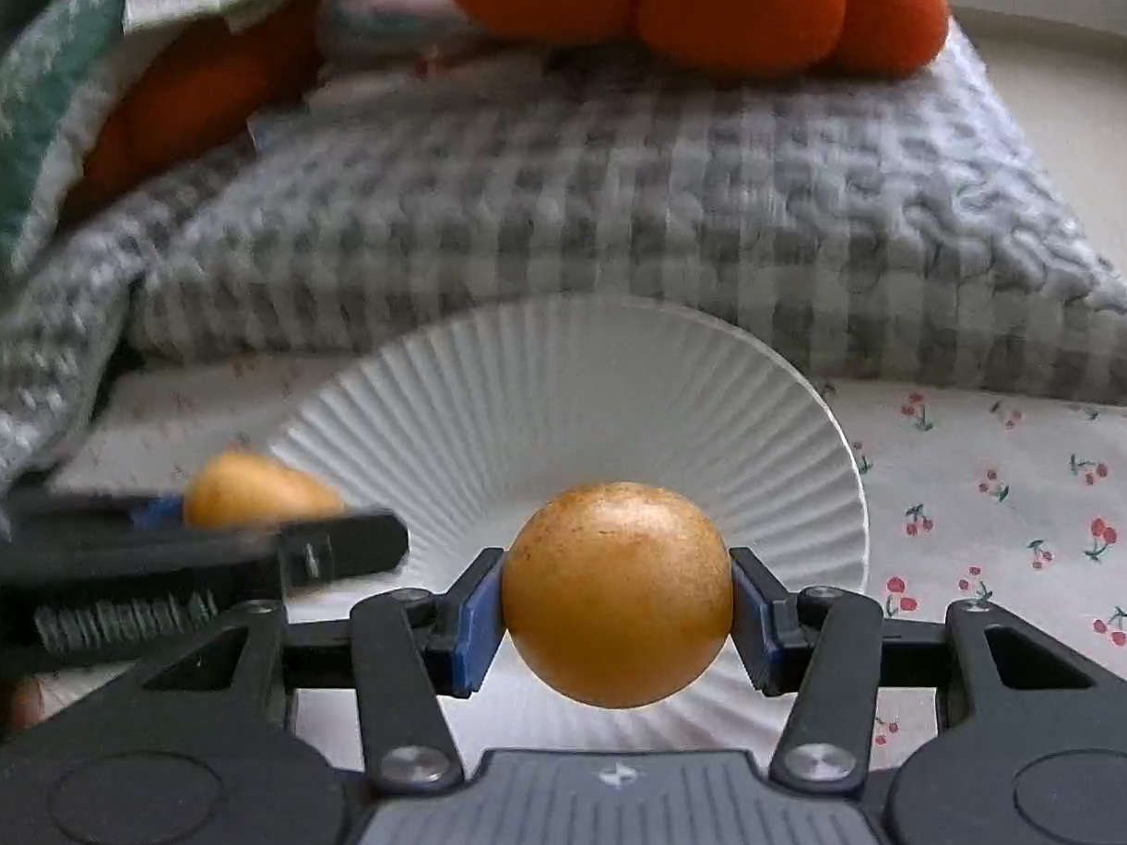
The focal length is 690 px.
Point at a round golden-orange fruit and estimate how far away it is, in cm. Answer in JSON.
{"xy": [615, 592], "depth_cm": 11.6}
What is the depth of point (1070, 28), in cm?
156.8
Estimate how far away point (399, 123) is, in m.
0.397
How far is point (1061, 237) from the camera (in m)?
0.252
